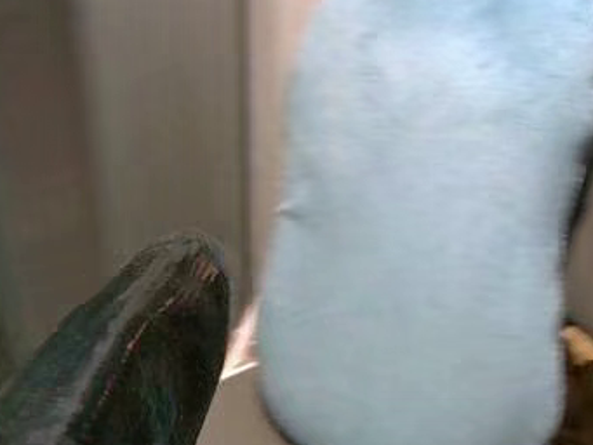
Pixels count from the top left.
Can you measure the spot at [557, 82] to the light blue cushion @ [426, 216], in centimetres? Number only. 12.1
I want to know how far the spot at [390, 166] is from the camera. (Unit: centimetres) Number only. 49.4
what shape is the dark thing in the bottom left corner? it's long and narrows to a rounded tip.
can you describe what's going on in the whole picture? a big, pale blue, padded-looking object fills much of the right side, and a dark, shiny gripper finger pokes in from the lower left. behind them is a plain grey-brown surface with vertical lines, and there's a bit of something yellowish at the right edge. the whole shot is pretty blurry.
The light blue cushion @ [426, 216] — depth, in centimetres? Number only. 47.0
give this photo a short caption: a blurry close-up of a soft-looking light blue object beside a dark gripper finger.
From the camera's point of view, which is nearer: the spot at [557, 82] or the spot at [171, 256]? spot at [171, 256]
